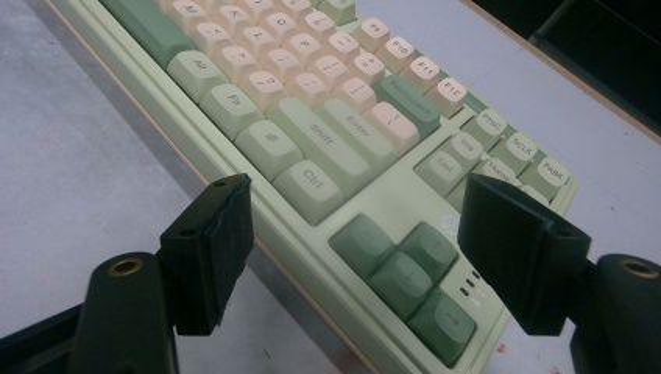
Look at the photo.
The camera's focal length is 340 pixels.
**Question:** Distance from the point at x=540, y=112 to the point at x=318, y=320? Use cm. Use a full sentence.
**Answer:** The straight-line distance between the point at x=318, y=320 and the point at x=540, y=112 is 27.1 cm.

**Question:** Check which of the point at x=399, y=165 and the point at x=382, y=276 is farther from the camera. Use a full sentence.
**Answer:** Ranking the point at x=399, y=165 and the point at x=382, y=276 by depth, the farther comes out as the point at x=399, y=165.

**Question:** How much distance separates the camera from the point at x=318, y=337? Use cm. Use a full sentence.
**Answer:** The range from the camera to the point at x=318, y=337 is 12.3 cm.

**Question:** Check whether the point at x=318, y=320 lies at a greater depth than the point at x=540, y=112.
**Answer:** no

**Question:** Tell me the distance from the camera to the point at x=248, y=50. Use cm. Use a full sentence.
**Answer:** The depth of the point at x=248, y=50 is 16.2 cm.

